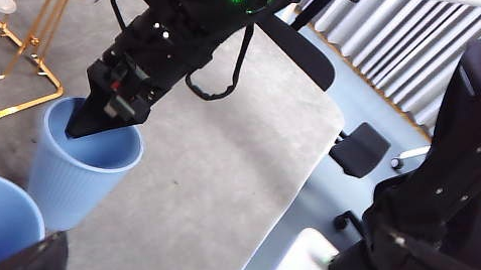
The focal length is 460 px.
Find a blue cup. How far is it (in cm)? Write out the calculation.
Position in the image: (75, 171)
Opposite edges: (41, 130), (107, 193)
Span in the image = √((107 - 41)² + (193 - 130)²) = 91 px
Real span ≈ 7.7 cm
Depth = focal length · real span / span in the image = 460 · 7.7 / 91 = 38.9 cm
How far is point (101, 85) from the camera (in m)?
0.36
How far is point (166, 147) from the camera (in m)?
0.59
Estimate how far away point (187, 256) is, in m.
0.50
